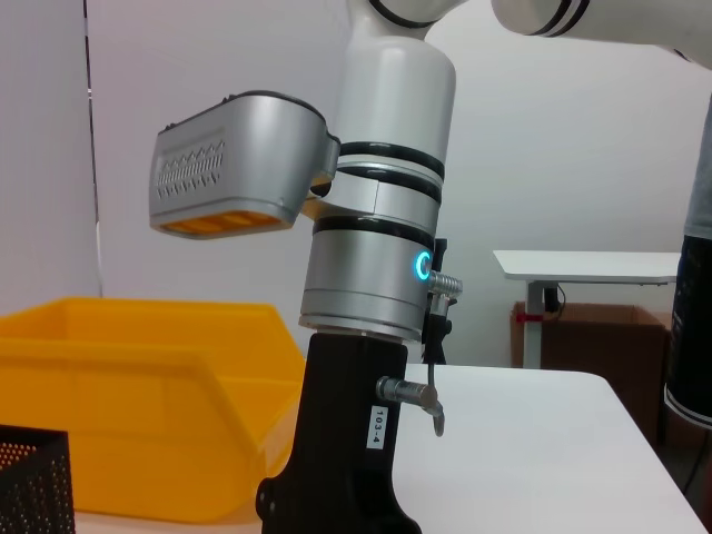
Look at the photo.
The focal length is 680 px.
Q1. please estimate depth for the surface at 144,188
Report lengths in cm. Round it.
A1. 81

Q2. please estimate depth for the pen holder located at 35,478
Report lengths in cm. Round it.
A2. 28

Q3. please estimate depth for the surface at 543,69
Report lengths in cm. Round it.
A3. 253

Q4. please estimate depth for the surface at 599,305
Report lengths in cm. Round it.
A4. 252

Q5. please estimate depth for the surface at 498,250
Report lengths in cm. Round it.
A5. 242

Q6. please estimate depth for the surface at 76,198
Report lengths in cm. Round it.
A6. 78

